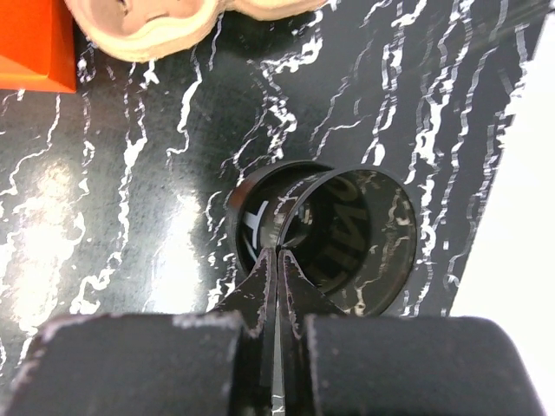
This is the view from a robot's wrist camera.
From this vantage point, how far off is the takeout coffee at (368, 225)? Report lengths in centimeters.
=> I'd say 19.9 centimetres.
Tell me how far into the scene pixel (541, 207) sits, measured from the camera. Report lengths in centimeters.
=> Close to 38.2 centimetres.
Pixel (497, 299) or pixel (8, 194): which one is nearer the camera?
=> Pixel (8, 194), by the look of it.
